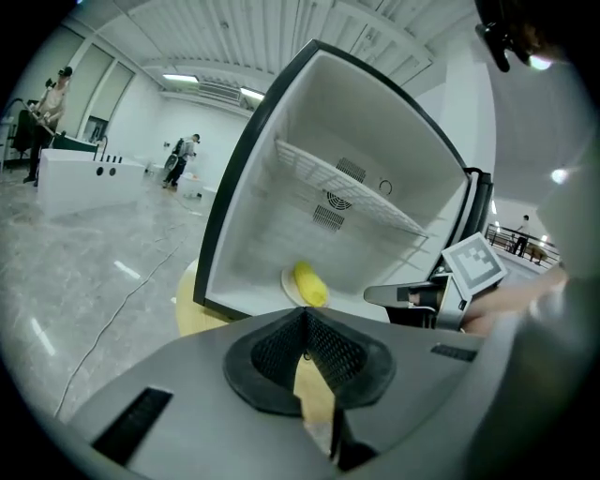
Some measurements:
more distant: the small white plate near column 286, row 281 or the point at column 187, row 173 = point at column 187, row 173
depth reading for the point at column 416, row 183 (mm) = 275
estimated depth of the point at column 316, row 192 (mm) = 343
